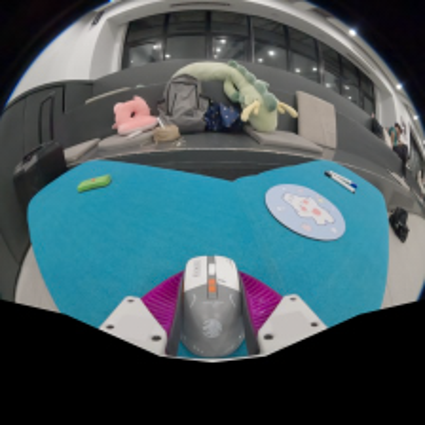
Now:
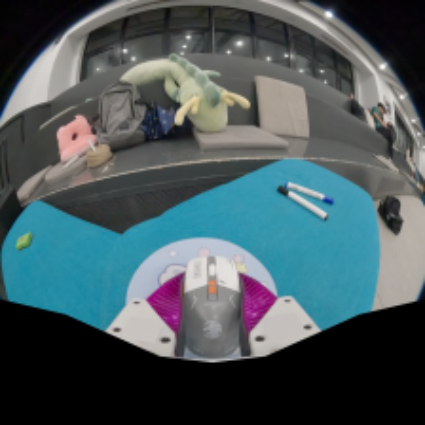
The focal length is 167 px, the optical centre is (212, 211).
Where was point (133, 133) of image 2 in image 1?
[199, 121]
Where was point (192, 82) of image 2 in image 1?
[252, 89]
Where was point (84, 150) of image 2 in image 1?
[149, 127]
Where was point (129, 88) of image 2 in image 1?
[194, 82]
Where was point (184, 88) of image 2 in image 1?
[246, 92]
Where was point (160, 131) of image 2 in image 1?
[221, 124]
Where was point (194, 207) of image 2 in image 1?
[278, 173]
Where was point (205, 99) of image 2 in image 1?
[264, 105]
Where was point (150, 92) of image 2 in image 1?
[210, 89]
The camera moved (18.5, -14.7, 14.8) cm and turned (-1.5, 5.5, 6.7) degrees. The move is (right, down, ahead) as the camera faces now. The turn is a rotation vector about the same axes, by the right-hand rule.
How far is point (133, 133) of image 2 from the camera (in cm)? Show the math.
In image 1: (199, 121)
Lens distortion: too large to triangulate
Depth by eye: about 75.9 cm
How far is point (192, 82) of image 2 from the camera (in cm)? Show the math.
In image 1: (252, 89)
Lens distortion: too large to triangulate
Depth by eye: about 66.9 cm
